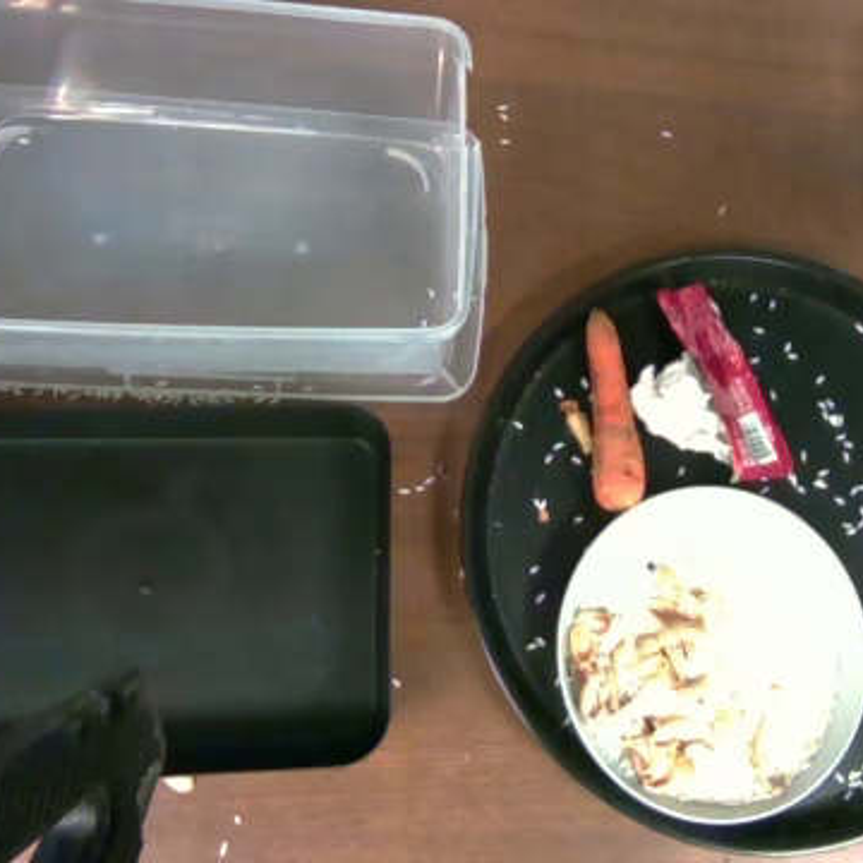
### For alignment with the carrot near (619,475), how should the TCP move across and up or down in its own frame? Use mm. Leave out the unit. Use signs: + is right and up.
[44, -149]

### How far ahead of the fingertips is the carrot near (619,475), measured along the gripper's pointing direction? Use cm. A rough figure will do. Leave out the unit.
32

